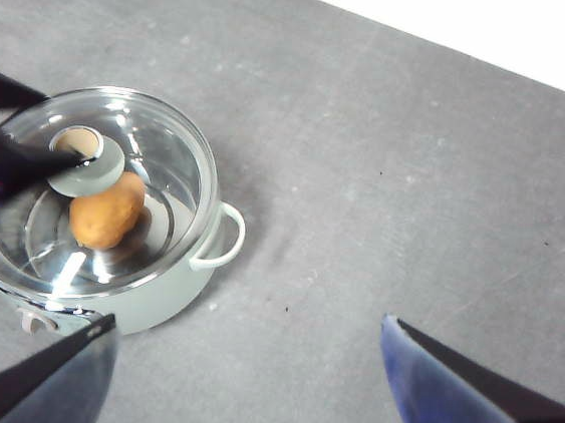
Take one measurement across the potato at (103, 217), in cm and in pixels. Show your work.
Real size ≈ 8.1 cm
Endpoints: (73, 233), (144, 196)
Size in the image = √((144 − 73)² + (233 − 196)²) = 80 px
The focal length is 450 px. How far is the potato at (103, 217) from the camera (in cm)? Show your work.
Depth = focal length × real size ÷ size in the image = 450 × 8.1 ÷ 80 = 45.6 cm
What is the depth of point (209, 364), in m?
0.497
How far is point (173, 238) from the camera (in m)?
0.510
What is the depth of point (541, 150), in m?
0.646
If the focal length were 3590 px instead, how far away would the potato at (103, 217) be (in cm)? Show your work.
Depth = focal length × real size ÷ size in the image = 3590 × 8.1 ÷ 80 = 363.5 cm
